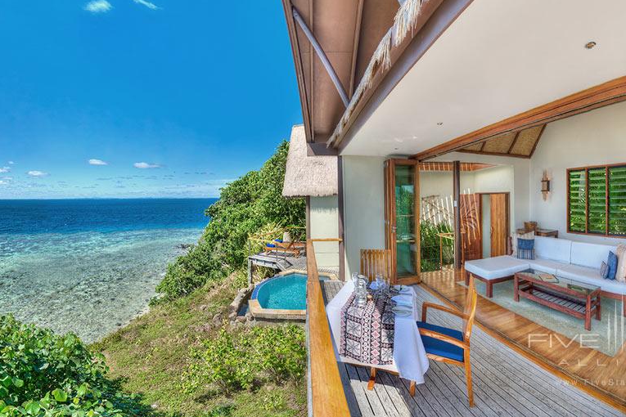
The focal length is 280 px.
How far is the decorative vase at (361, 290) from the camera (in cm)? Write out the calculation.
Edges: (361, 274), (361, 305)
True size ≈ 30.3 cm
Size in the image = 305 - 274 = 31 px
Depth = focal length × true size / size in the image = 280 × 30.3 / 31 = 273.7 cm
